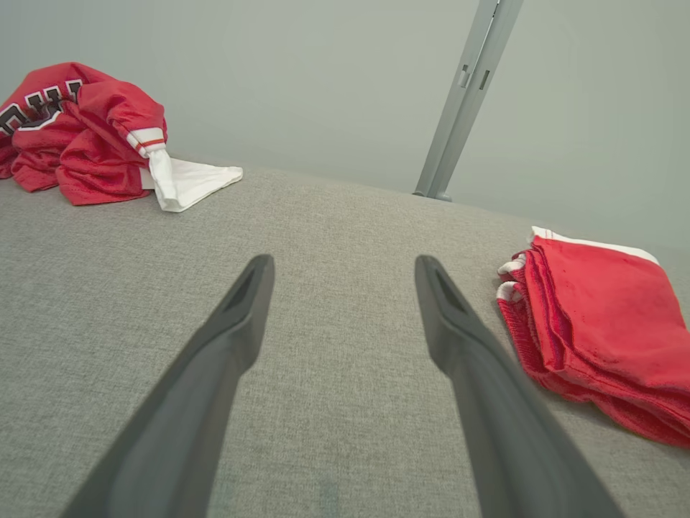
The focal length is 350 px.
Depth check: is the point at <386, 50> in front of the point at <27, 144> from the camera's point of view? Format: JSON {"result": false}
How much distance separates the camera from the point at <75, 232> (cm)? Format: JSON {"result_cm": 25.2}
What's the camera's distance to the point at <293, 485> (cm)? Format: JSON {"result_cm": 16.0}
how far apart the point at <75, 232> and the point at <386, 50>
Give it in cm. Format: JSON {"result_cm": 58.4}
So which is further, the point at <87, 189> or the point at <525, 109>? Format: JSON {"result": "point at <525, 109>"}
